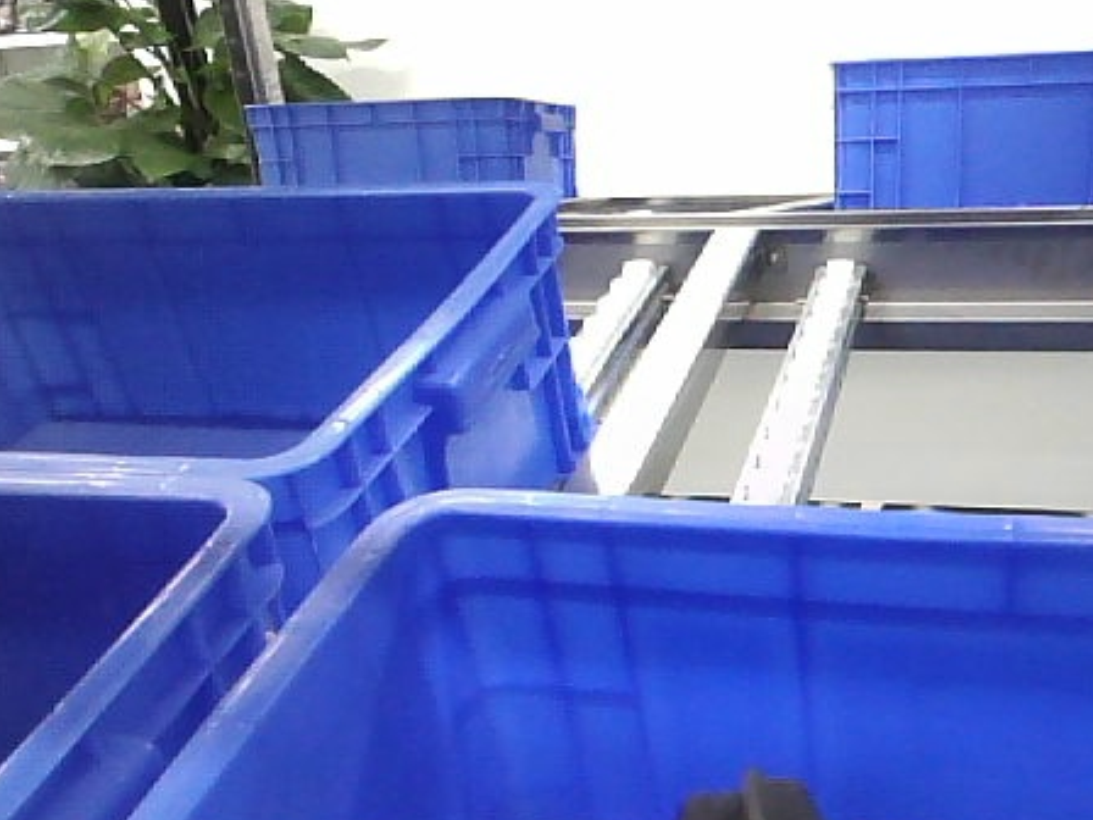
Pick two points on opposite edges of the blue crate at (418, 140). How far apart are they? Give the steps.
Actual span ~ 49.1 cm
Edges: (254, 137), (570, 148)
Apparent span = sqrt((570 - 254)**2 + (148 - 137)**2) = 316 px
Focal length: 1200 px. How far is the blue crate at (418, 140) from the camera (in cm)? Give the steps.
Depth = focal length * actual span / apparent span = 1200 * 49.1 / 316 = 186.5 cm
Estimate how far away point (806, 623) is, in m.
0.410
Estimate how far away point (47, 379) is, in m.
0.839
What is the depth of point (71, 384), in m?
0.839
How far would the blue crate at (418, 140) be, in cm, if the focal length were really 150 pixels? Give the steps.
Depth = focal length * actual span / apparent span = 150 * 49.1 / 316 = 23.3 cm
